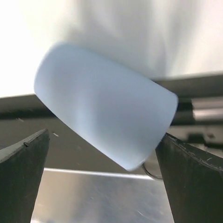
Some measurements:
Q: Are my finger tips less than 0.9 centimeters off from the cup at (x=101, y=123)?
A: no
